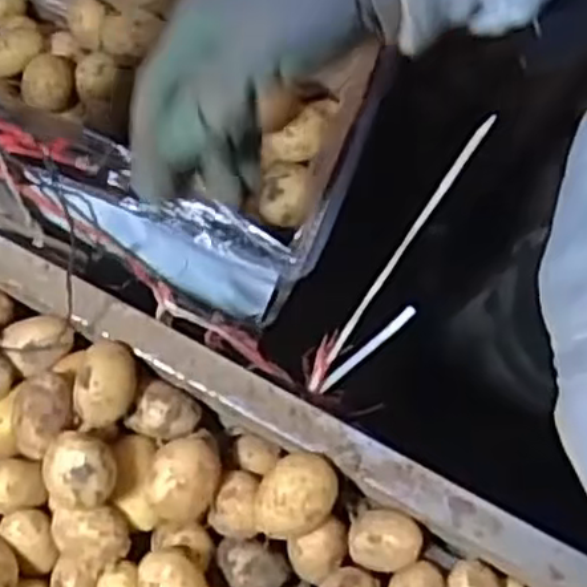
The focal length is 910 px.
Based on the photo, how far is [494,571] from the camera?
1.842 feet

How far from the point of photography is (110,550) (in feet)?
1.752

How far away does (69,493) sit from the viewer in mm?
505

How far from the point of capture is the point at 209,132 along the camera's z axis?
0.414 meters

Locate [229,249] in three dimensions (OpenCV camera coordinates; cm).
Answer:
(-4.2, -2.9, 58.8)

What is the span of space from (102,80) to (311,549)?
472 mm

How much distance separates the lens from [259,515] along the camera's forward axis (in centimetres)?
53.0

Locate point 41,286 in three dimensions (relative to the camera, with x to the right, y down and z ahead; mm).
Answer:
(-165, -5, 580)

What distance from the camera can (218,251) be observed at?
59.4cm

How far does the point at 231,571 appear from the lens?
1.786 ft

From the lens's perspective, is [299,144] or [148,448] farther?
[299,144]

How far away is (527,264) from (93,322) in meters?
0.387

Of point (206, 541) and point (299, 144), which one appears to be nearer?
point (206, 541)

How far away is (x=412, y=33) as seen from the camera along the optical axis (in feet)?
1.420

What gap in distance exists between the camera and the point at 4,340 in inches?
22.49

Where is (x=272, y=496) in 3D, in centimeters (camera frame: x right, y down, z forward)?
(-1.3, 11.4, 52.5)

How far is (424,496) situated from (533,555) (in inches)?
2.58

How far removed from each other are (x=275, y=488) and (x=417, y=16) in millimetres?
269

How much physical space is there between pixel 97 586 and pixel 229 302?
0.222m

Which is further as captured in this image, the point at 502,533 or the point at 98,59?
the point at 98,59

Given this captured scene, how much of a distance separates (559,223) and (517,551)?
188 mm
